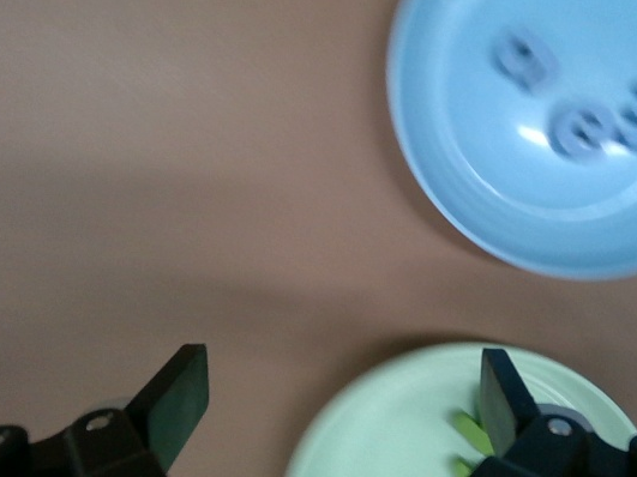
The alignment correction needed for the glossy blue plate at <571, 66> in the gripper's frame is 12 cm right and 12 cm up.
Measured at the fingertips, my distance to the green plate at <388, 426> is 11 cm.
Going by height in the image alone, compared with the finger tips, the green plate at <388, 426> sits lower.
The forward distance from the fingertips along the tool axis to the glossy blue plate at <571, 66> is 10 cm.
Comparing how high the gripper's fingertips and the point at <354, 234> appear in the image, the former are lower.
